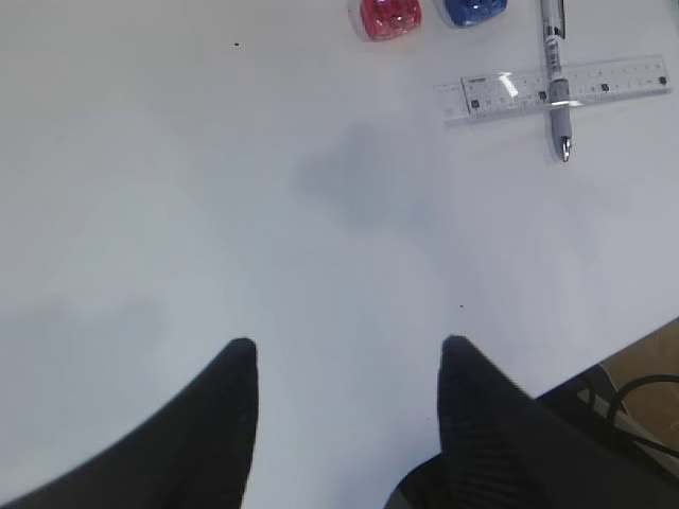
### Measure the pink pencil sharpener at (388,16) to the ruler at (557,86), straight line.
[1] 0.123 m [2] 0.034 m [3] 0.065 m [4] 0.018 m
1

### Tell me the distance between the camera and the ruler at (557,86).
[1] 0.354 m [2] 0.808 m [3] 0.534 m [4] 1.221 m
1

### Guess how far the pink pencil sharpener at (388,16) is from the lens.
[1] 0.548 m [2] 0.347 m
2

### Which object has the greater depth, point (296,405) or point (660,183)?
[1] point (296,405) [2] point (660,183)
2

